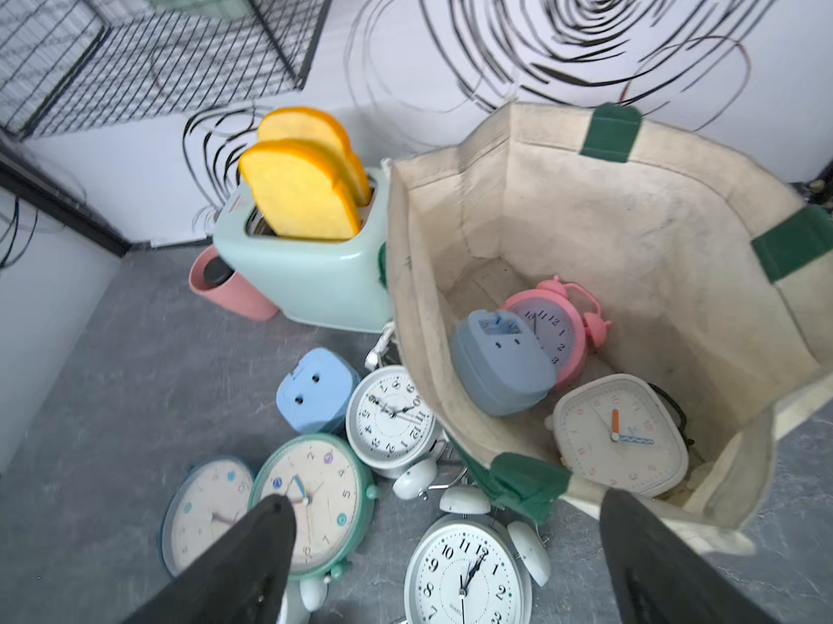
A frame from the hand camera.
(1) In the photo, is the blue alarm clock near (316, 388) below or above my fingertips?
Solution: Above.
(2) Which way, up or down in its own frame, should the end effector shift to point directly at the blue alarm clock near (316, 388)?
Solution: Down.
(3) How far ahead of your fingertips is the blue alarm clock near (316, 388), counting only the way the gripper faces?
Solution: Roughly 27.5 centimetres.
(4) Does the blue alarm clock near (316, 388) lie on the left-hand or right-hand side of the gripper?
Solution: Left.
